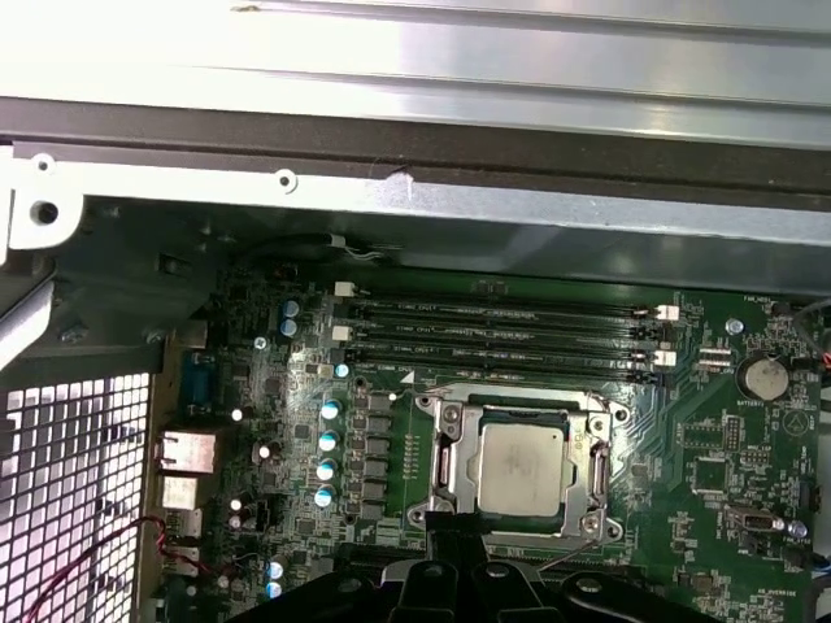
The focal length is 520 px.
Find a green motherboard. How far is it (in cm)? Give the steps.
Pixel: (632, 421)
Edges: (216, 442), (817, 445)
Size in pixels = sqrt((817 - 216)^2 + (445 - 442)^2) = 601 px
Actual size: about 28.4 cm
Depth = focal length * actual size / size in pixels = 520 * 28.4 / 601 = 24.6 cm
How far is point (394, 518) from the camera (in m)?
0.25
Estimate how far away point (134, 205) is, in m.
0.14
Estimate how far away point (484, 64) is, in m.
0.28
